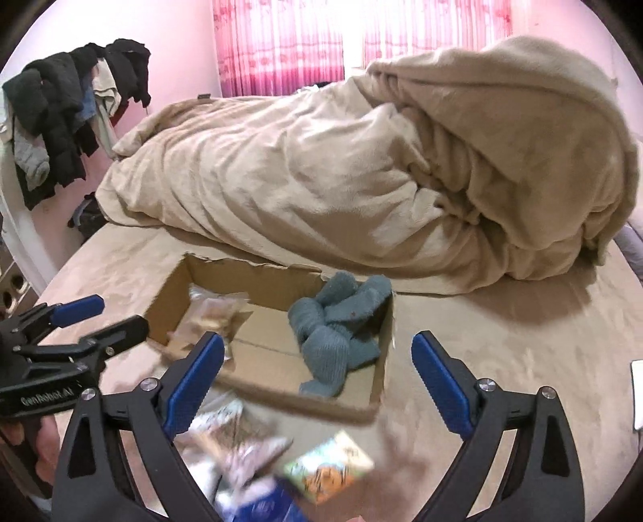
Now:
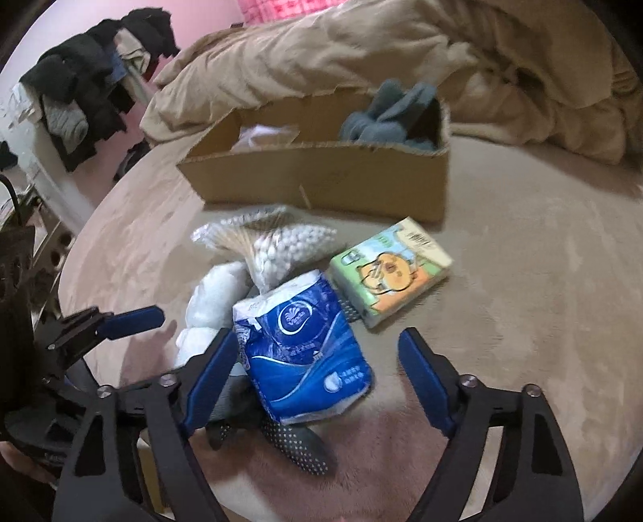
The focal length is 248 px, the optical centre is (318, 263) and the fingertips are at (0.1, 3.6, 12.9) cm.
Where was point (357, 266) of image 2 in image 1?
[302, 477]
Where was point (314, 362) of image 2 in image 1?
out of view
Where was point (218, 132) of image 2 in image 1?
[168, 288]
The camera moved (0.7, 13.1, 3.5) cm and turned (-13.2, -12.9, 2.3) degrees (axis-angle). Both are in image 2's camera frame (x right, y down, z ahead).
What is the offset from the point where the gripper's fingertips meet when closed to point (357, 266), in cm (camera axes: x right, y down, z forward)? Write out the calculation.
In image 1: (302, 477)
Lens distortion: too large to triangulate
Estimated depth ≈ 14.1 cm
Right of the camera = (x − centre x) × depth ÷ focal length = (357 − 318) × 14.1 ÷ 248 = 2.2 cm
Down from the camera = (y − centre y) × depth ÷ focal length = (266 − 263) × 14.1 ÷ 248 = 0.2 cm
Offset = (right, down, depth) − fingertips = (2.2, 0.2, 14.1) − (0.1, 3.6, 12.9) = (2.1, -3.4, 1.2) cm
Is that point where the fingertips would close? no
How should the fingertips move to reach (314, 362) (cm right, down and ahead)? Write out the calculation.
In image 1: out of view, so can't triangulate
Estimated depth ≈ 11.6 cm
Right of the camera ≈ -0.2 cm
Down from the camera ≈ 4.9 cm
Offset = (right, down, depth) − fingertips = (-0.2, 4.9, 11.6) − (0.1, 3.6, 12.9) = (-0.3, 1.3, -1.3) cm
Is that point where the fingertips would close? yes
